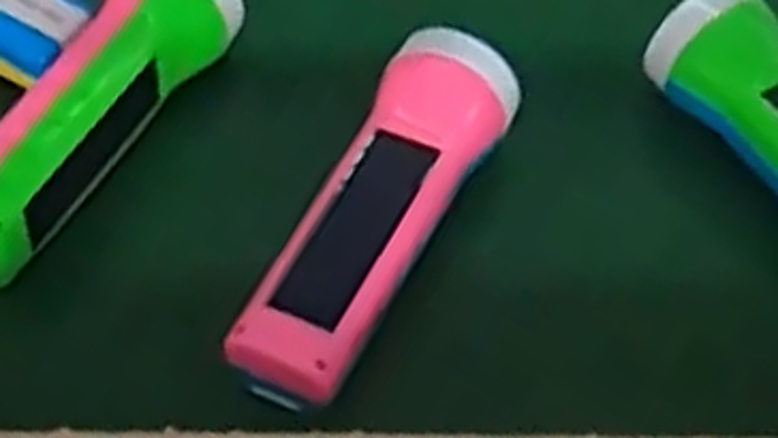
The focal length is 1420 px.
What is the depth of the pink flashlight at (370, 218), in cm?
53.0
